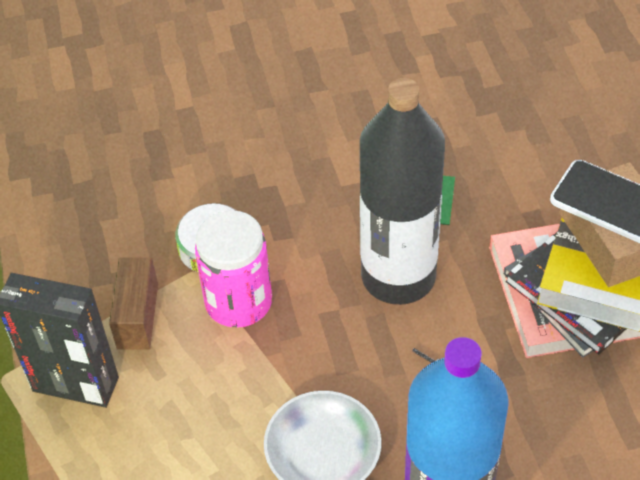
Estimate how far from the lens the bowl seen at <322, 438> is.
Estimated at 1.36m.

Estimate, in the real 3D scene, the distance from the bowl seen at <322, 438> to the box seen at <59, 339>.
Estimated: 0.30m.

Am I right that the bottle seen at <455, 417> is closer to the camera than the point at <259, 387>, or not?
yes

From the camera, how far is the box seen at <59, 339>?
Its depth is about 1.30m.

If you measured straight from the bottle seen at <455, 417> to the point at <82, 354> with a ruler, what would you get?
Around 0.43m.

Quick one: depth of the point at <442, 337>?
Estimated at 1.44m.

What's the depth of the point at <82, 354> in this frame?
Somewhere near 1.31m.

